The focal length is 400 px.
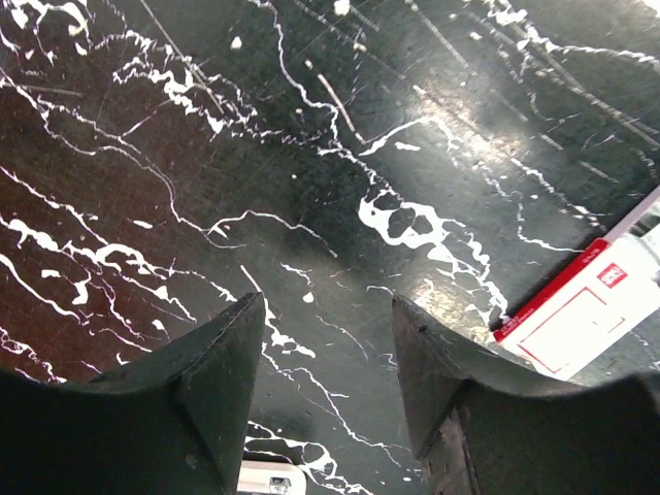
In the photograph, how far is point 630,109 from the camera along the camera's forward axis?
0.168 meters

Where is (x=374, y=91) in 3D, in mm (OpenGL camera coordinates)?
(19, 71, -177)

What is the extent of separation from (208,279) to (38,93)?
12.3 centimetres

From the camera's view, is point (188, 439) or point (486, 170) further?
point (486, 170)

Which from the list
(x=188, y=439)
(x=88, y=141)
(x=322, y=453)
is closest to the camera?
(x=188, y=439)

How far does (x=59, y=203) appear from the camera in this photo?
21.3cm

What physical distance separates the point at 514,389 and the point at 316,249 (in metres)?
0.146

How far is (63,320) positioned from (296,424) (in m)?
0.153

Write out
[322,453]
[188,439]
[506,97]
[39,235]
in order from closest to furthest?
[188,439] < [506,97] < [39,235] < [322,453]

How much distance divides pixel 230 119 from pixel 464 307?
5.82 inches

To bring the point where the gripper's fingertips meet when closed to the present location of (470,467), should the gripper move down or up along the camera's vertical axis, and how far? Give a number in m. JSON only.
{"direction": "down", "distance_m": 0.018}

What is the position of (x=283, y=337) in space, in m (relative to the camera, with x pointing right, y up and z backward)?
(-0.027, -0.048, -0.223)

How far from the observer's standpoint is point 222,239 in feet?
0.684

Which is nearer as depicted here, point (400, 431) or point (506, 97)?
point (506, 97)

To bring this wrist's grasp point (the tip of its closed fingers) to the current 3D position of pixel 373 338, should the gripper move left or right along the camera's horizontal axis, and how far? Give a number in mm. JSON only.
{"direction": "right", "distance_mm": 25}

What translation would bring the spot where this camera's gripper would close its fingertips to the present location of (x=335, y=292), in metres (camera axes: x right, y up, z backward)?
(0.004, -0.002, -0.061)

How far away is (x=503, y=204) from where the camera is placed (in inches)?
7.33

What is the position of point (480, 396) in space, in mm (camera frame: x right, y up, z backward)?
(24, -24, -65)

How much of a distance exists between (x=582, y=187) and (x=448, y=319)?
3.45 inches

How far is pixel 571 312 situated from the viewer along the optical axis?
18.8 centimetres

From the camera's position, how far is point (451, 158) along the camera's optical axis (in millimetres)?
183

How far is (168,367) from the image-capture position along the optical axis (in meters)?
0.080

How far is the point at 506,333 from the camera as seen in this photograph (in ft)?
0.647

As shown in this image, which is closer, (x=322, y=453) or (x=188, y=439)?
(x=188, y=439)

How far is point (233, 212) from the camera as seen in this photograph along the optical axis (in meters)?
0.203

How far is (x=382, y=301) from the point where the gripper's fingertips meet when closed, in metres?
0.067

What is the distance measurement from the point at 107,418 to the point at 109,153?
0.188 meters
